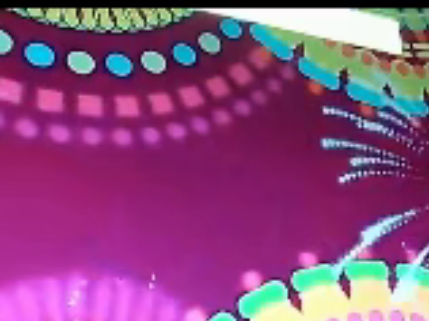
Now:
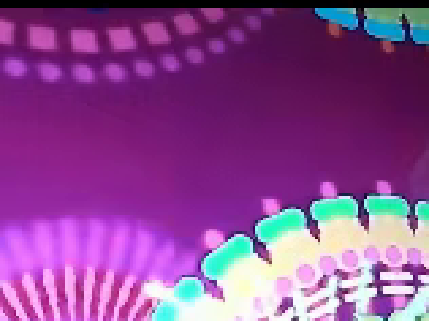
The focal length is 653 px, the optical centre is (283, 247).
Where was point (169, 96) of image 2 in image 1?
[185, 160]
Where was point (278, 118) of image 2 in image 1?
[287, 184]
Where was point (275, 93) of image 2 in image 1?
[285, 160]
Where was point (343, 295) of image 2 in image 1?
out of view
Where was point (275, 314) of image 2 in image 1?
out of view
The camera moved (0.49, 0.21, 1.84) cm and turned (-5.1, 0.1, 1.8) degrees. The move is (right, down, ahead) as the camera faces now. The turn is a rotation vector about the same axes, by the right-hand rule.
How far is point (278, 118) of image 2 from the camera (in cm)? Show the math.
Match in image 1: (287, 184)
Lens distortion: small
With the camera's turn undone = (287, 184) rotated by (5.1, -0.1, -1.8) degrees = (283, 125)
Shift in y = 125 - 118 = 7 px, too small to triangulate
Depth ≈ 61.3 cm
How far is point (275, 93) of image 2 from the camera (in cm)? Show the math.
Match in image 1: (285, 160)
Lens distortion: small
With the camera's turn undone = (285, 160) rotated by (5.1, -0.1, -1.8) degrees = (280, 100)
Shift in y = 100 - 93 = 7 px, too small to triangulate
Depth ≈ 62.0 cm
